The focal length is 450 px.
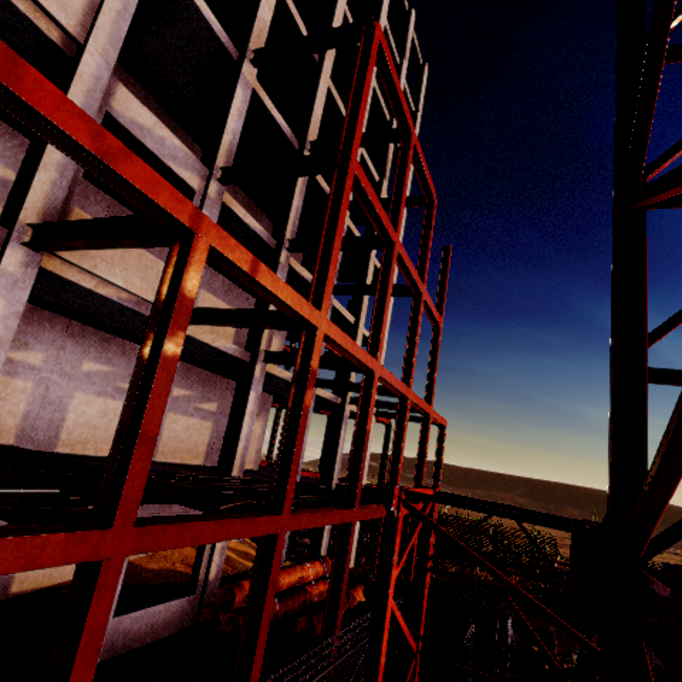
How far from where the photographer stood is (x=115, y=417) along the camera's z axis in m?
14.4

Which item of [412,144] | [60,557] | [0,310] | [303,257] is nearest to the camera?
[60,557]

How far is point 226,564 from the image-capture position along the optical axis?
18.4m

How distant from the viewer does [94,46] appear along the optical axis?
8377 mm

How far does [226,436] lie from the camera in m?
13.9

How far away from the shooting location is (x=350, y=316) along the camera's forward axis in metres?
22.0

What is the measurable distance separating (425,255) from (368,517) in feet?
33.0

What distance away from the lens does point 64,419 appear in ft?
41.8

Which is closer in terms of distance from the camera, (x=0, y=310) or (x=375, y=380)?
(x=0, y=310)

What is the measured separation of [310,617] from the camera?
13.1 meters

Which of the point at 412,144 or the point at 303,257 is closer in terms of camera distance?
the point at 412,144

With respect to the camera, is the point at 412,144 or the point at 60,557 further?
the point at 412,144

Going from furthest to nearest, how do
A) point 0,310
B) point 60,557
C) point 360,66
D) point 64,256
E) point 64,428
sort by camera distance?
1. point 64,428
2. point 360,66
3. point 64,256
4. point 0,310
5. point 60,557

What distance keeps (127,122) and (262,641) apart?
34.7ft

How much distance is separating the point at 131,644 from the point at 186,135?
15867 mm

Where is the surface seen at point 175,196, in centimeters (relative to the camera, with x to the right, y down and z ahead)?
(-206, -180, 548)

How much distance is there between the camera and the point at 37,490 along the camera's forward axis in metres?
5.52

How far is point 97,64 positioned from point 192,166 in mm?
3127

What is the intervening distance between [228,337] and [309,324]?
10.7 metres

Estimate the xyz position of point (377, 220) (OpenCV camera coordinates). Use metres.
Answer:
(1.02, -3.46, 13.03)

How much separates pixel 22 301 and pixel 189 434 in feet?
36.3

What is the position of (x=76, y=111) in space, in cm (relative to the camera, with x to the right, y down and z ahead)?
(-258, -223, 420)

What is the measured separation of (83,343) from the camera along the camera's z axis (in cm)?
1311
